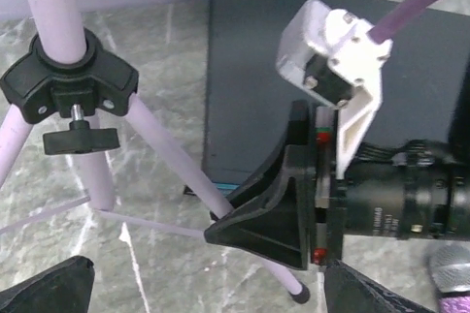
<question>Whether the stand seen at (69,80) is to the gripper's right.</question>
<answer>no</answer>
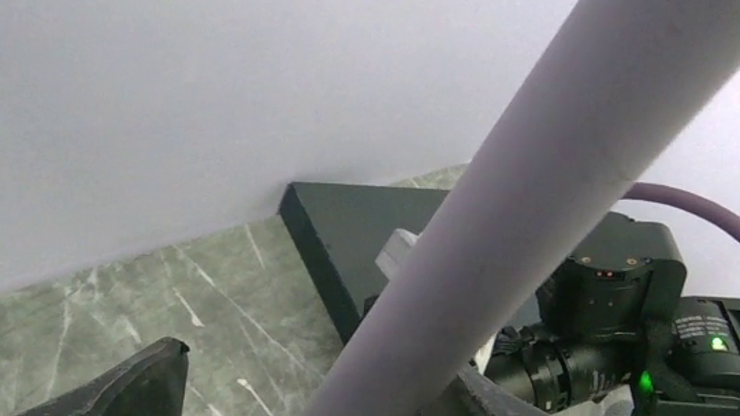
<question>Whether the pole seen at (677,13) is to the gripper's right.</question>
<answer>yes</answer>
